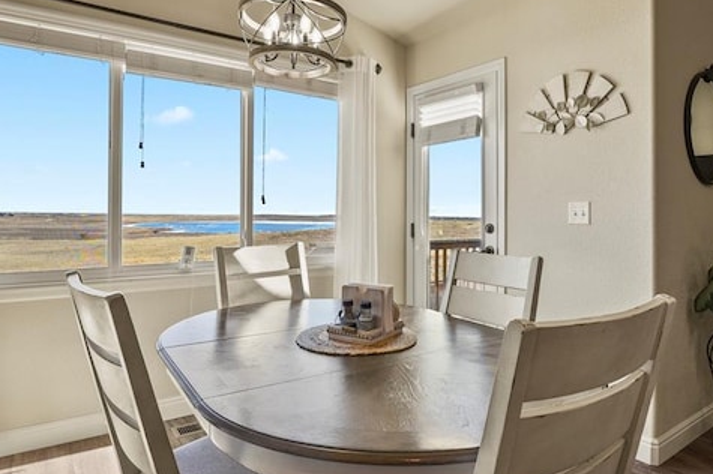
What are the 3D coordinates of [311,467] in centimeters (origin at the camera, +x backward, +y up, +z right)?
(-91, -41, -8)

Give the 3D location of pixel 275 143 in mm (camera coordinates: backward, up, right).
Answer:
(-3372, 647, -549)

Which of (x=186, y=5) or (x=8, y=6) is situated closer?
(x=8, y=6)

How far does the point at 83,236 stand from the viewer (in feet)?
9.23

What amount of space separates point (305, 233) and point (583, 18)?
7.23ft

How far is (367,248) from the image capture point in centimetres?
346

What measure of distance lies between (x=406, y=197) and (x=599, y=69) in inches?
68.6

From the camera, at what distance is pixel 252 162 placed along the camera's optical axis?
130 inches

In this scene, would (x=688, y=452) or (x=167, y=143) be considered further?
(x=167, y=143)

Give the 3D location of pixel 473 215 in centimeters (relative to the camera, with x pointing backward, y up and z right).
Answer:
(-330, 15, 80)

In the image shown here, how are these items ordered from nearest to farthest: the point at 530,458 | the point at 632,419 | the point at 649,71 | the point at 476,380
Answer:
the point at 530,458 < the point at 632,419 < the point at 476,380 < the point at 649,71

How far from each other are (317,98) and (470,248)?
5.04ft

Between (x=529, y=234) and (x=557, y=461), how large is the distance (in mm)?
2207

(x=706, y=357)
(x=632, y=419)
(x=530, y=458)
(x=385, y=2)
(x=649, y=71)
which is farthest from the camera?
(x=385, y=2)

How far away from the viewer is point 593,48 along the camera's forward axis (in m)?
2.46

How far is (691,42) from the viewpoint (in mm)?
2442

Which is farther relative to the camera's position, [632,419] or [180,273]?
[180,273]

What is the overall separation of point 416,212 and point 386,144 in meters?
0.57

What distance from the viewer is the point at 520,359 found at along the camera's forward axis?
66 centimetres

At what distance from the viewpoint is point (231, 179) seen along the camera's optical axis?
10.6 ft

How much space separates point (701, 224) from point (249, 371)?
253cm

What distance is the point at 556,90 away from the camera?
104 inches

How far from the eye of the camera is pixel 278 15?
1.66 m
